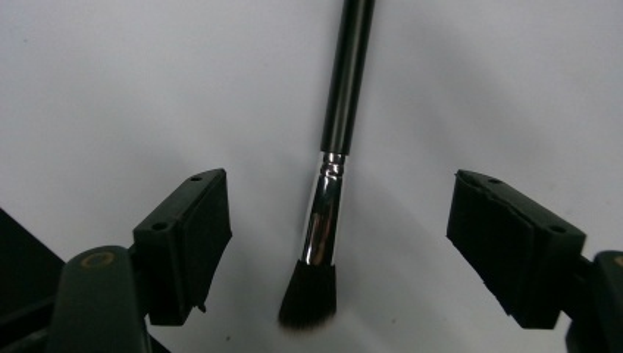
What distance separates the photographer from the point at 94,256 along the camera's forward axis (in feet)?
0.203

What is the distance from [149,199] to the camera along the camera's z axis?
13.9cm

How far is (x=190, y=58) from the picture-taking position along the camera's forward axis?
13.0 centimetres

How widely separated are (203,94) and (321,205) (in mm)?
67

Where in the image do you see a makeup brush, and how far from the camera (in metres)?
(331, 183), 0.126 metres

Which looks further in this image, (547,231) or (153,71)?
(153,71)

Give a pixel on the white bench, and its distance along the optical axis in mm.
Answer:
(110, 88), 132 mm

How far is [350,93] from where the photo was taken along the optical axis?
121mm

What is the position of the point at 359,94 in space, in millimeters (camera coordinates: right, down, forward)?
(19, -31, 124)

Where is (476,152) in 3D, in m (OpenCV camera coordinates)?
(0.070, -0.010, 0.135)

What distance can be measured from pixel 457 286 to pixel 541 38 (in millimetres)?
109

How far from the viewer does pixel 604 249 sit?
5.50 inches

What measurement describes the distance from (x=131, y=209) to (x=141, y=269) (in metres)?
0.088

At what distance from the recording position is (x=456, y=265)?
0.464ft

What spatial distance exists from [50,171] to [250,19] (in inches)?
4.24

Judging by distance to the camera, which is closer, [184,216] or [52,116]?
[184,216]

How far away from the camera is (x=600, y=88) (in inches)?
5.15

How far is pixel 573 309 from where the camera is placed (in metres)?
0.064
